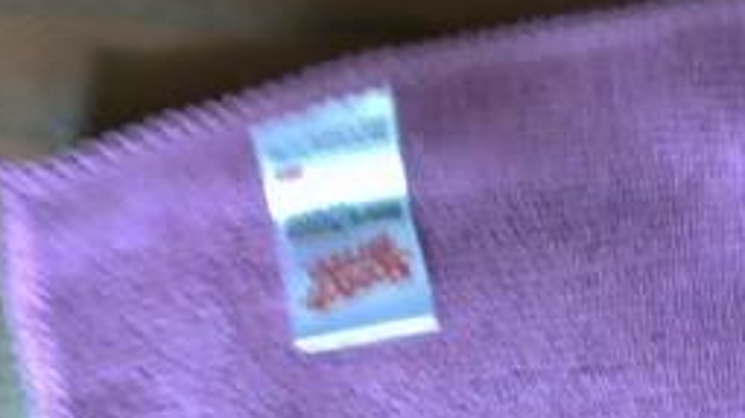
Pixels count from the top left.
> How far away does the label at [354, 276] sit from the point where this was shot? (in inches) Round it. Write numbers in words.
Six inches.
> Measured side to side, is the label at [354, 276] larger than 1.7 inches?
No.
